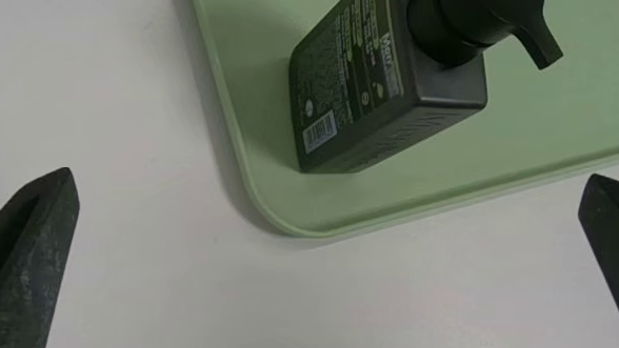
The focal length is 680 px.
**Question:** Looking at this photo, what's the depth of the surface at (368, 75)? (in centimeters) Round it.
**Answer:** ~27 centimeters

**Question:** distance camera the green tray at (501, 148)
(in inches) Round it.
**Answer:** ~15 inches

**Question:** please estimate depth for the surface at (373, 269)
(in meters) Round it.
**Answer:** ~0.34 meters

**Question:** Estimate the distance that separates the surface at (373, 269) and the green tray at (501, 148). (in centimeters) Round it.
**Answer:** ~11 centimeters

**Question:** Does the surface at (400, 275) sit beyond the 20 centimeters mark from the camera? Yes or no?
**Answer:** yes

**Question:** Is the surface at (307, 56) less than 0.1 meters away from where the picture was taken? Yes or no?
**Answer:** no

